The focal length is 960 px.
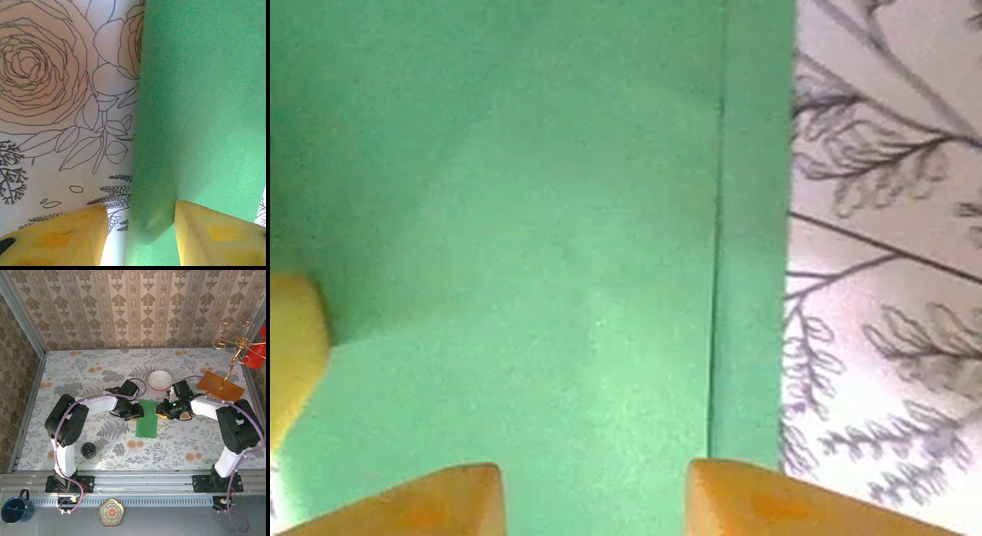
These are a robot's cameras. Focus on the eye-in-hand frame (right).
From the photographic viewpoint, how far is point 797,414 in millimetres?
115

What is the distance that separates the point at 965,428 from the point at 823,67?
40 millimetres

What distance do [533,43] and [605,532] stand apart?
72 millimetres

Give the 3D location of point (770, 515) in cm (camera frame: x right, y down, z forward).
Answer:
(1.2, 2.0, 8.1)

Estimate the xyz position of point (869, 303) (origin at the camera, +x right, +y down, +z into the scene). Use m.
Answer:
(0.025, 0.003, 0.103)

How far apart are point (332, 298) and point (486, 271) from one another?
34mm

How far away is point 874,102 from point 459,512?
54 mm

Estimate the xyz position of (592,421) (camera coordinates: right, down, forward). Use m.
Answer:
(-0.005, 0.021, 0.137)

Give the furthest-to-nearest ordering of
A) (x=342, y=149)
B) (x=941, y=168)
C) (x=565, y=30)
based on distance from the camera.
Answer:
(x=342, y=149), (x=565, y=30), (x=941, y=168)

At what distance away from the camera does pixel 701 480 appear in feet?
0.288

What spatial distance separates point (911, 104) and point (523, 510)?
9.2 centimetres

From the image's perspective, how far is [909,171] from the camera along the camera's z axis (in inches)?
3.71

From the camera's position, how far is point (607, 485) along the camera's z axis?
0.460 feet

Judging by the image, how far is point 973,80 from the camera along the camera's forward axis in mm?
87

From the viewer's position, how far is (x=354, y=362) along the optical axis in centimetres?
16.0

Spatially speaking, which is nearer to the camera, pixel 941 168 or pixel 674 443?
pixel 941 168

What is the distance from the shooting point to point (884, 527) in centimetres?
7.8

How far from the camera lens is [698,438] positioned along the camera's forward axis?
12.6 cm

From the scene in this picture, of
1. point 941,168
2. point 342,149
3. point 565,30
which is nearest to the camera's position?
point 941,168

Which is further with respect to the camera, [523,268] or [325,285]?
[325,285]

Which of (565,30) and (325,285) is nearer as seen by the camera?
(565,30)

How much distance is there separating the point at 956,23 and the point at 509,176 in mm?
62

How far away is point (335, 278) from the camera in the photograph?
153 mm
